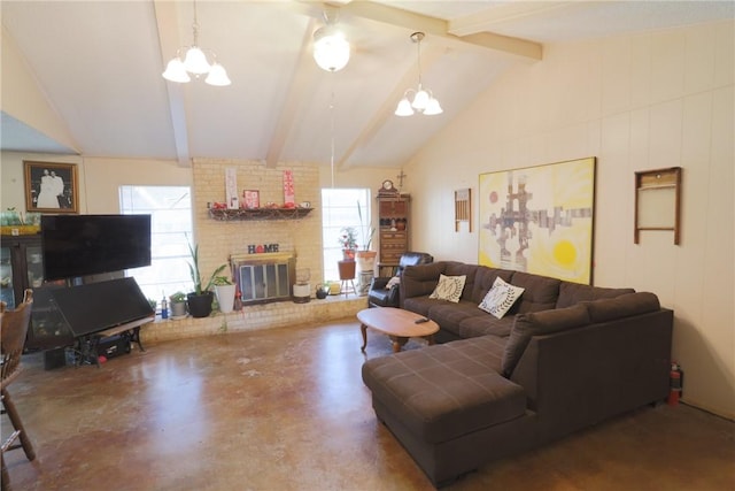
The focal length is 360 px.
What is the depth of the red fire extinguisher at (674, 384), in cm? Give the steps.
Edge pixels: (677, 364), (673, 404)
True size ≈ 30.9 cm
Size in pixels = √((677 − 673)² + (404 − 364)²) = 40 px
Distance from the camera = focal length × true size / size in pixels = 360 × 30.9 / 40 = 278.1 cm
